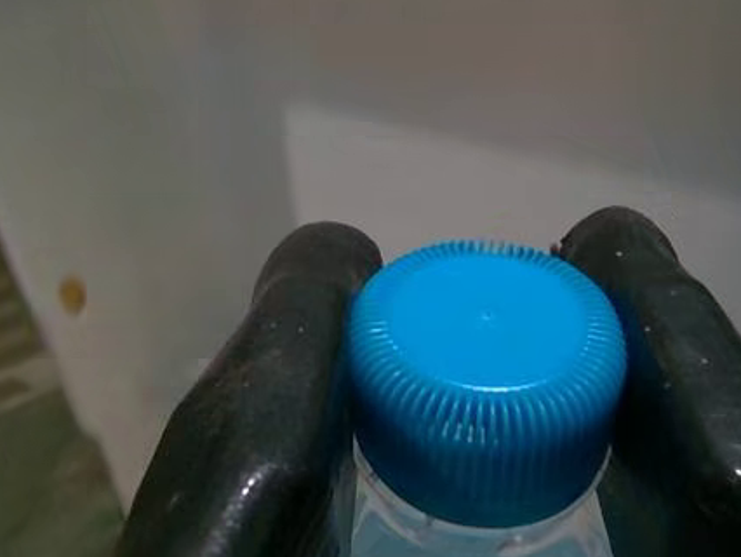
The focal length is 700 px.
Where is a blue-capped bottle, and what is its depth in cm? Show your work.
Position in the image: (487, 350)
Endpoints: (357, 439), (609, 439)
Span in pixels = 609 - 357 = 252 px
Actual span: about 2.5 cm
Distance from the camera = focal length * actual span / span in pixels = 700 * 2.5 / 252 = 6.9 cm
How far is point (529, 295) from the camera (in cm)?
7.5
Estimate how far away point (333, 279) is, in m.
0.077
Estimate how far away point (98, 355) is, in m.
0.290
